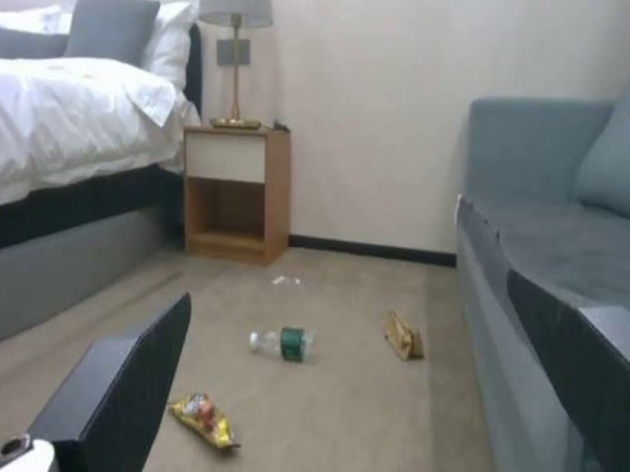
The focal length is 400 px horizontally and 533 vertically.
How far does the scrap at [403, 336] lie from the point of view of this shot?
Around 110.1 centimetres
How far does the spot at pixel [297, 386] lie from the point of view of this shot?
Around 95.0 centimetres
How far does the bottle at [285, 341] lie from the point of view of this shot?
Around 103.8 centimetres
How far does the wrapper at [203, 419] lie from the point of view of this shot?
Around 80.3 centimetres
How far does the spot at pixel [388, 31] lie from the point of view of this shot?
Around 178.6 centimetres
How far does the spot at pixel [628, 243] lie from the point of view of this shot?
Around 81.4 centimetres
